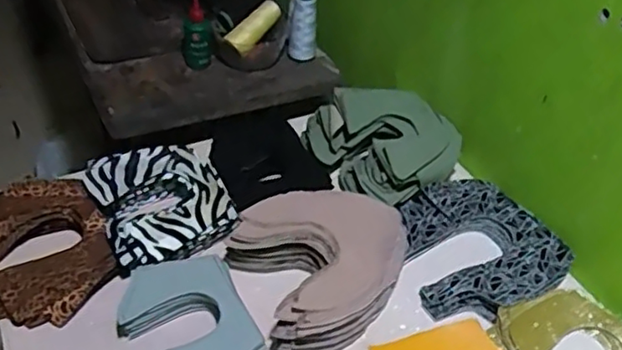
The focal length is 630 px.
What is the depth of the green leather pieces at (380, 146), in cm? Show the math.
Opposite edges: (301, 138), (462, 138)
Real size: about 21.4 cm
Size in the image = 462 - 301 = 161 px
Distance = focal length * real size / size in the image = 630 * 21.4 / 161 = 83.7 cm
